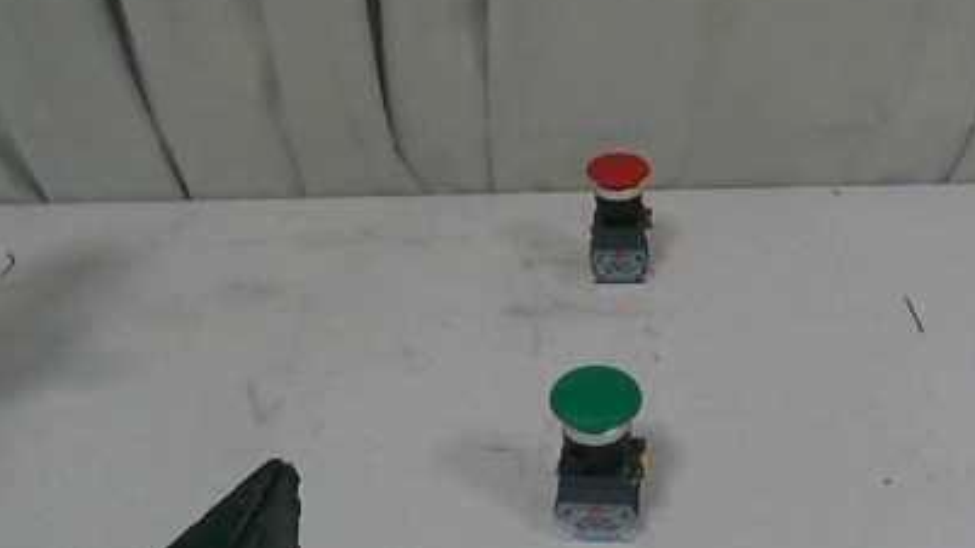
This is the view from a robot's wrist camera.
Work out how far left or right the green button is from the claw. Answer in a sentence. My estimate is 0.1 inches to the left.
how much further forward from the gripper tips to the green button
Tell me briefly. 9.2 inches ahead.
